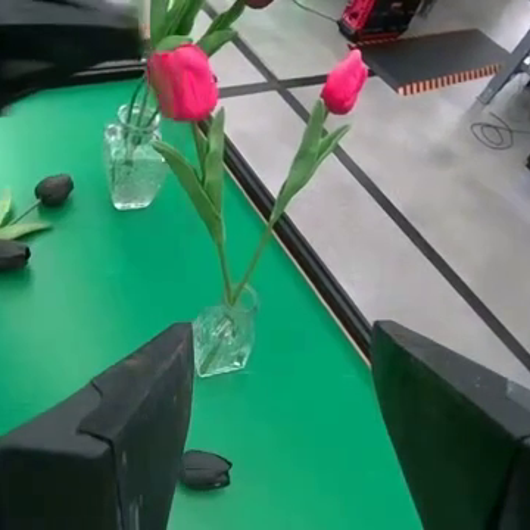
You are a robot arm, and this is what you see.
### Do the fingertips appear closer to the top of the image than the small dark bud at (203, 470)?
Yep.

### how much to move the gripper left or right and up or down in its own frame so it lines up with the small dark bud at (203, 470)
Left 1.8 in; down 10.5 in.

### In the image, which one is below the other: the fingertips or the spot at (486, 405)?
The spot at (486, 405).

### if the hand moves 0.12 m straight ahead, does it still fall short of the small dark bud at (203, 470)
Yep.

